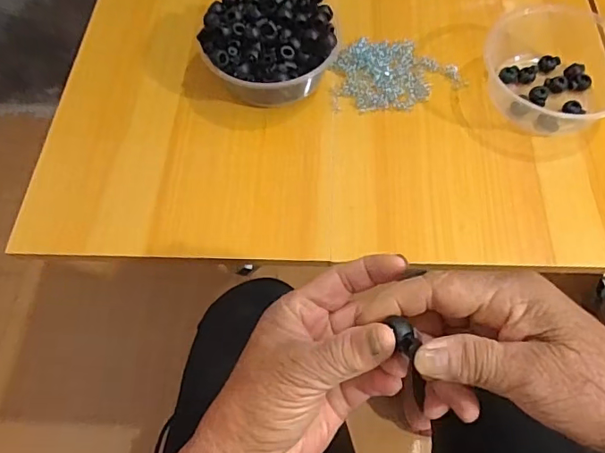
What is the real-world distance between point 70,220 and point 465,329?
370 millimetres

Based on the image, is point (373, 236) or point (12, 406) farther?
point (12, 406)

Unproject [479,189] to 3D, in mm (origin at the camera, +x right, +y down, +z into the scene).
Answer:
(167, -35, 466)

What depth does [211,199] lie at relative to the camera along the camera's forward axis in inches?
18.87

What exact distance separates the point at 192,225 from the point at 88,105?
19.0 centimetres

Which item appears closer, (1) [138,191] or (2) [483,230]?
(2) [483,230]

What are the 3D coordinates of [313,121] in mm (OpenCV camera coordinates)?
(11, -109, 513)

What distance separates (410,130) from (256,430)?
0.342 meters

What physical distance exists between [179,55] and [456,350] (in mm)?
467

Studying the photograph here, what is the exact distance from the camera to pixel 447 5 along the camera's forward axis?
0.583 meters

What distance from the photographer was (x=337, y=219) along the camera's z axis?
46.1cm

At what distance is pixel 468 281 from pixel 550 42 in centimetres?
41.6

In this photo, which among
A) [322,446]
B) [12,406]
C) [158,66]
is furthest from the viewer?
[12,406]

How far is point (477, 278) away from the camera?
25.1cm

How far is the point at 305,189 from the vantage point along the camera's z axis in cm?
47.8

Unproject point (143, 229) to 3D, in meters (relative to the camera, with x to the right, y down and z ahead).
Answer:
(-0.150, 0.002, 0.472)

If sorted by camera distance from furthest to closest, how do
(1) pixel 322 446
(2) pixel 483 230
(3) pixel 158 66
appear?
1. (3) pixel 158 66
2. (2) pixel 483 230
3. (1) pixel 322 446

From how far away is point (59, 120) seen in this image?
0.519m

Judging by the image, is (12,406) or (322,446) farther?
(12,406)

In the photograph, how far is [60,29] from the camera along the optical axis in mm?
1027

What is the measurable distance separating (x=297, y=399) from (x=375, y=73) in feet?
1.234

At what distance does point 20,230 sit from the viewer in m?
0.467

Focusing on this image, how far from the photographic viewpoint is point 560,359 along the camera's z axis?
22.3 centimetres
